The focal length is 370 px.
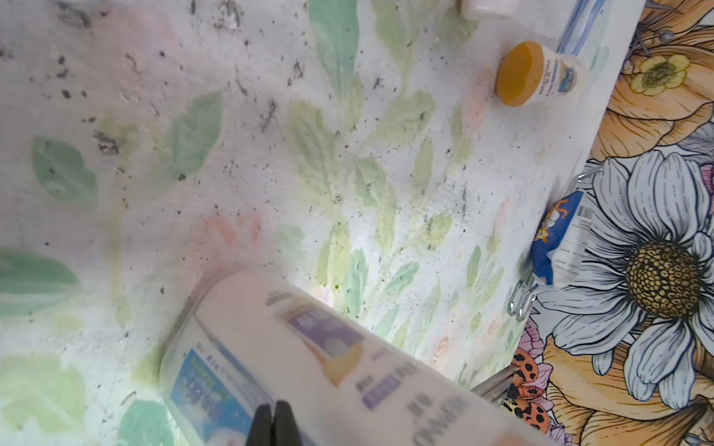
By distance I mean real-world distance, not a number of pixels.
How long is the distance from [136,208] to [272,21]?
7.9 centimetres

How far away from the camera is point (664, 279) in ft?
2.18

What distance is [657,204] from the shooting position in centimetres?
67.7

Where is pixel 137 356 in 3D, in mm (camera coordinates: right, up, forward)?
(-80, -46, 123)

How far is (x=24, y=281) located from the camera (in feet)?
0.29

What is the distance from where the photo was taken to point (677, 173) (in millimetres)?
669

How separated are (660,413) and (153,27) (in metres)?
0.80

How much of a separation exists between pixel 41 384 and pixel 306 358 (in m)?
0.08

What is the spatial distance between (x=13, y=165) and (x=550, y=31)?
1.351 feet

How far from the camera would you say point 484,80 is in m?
0.29

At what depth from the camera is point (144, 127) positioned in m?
0.10

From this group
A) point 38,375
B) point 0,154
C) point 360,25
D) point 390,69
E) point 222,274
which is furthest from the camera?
point 390,69

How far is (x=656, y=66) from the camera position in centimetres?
69.4

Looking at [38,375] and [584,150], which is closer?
[38,375]

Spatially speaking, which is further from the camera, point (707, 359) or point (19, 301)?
point (707, 359)

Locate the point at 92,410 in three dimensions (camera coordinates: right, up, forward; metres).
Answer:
(-0.092, -0.062, 0.114)

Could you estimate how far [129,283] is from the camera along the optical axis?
0.371 ft

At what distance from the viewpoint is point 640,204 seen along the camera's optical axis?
0.69 m

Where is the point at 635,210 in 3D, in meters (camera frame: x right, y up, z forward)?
(0.420, 0.020, 0.689)

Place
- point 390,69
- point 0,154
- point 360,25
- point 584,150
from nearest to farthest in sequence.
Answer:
1. point 0,154
2. point 360,25
3. point 390,69
4. point 584,150

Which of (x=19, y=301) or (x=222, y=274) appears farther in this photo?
(x=222, y=274)

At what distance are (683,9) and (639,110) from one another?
0.485ft

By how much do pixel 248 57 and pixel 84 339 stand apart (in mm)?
106
